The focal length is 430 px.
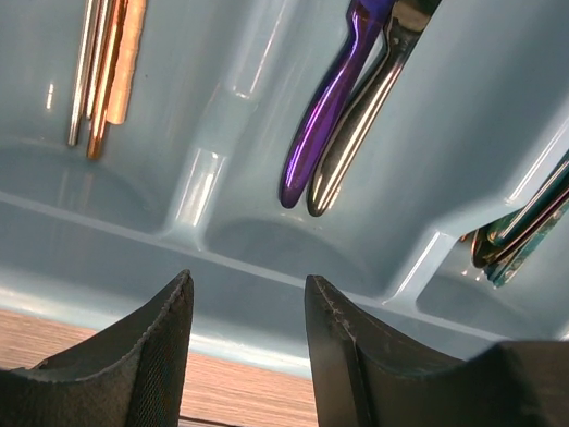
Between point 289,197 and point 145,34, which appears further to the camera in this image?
point 289,197

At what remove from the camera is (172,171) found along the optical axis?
0.631 feet

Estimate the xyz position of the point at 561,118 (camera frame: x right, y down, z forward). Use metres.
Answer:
(0.104, -0.036, 0.166)

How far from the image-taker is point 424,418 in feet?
0.173

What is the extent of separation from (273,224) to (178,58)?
0.333 ft

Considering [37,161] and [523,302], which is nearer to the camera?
[37,161]

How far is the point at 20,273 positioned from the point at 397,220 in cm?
18.0

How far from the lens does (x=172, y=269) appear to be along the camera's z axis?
0.611 ft

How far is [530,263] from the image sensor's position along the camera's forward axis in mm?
276

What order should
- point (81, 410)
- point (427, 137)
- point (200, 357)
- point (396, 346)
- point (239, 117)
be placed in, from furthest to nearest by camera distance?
point (200, 357)
point (427, 137)
point (239, 117)
point (396, 346)
point (81, 410)

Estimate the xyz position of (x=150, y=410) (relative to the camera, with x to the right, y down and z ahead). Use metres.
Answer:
(-0.025, 0.037, 0.078)

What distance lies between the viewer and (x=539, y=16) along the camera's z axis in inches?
7.14

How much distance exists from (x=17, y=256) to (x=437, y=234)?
0.606 ft

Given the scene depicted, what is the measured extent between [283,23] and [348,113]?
9.3 cm

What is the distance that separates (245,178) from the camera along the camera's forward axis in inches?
9.24

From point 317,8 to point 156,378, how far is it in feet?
0.591

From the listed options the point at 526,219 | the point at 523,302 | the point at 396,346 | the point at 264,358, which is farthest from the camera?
the point at 523,302

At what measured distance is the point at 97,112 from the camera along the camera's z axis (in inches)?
8.16

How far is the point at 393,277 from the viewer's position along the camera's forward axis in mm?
228

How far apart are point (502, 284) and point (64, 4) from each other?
0.291 metres

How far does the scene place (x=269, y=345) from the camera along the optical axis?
181 millimetres

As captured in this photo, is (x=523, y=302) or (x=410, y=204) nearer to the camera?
(x=410, y=204)

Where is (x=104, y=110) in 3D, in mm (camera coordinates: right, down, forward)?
(-89, -51, 208)
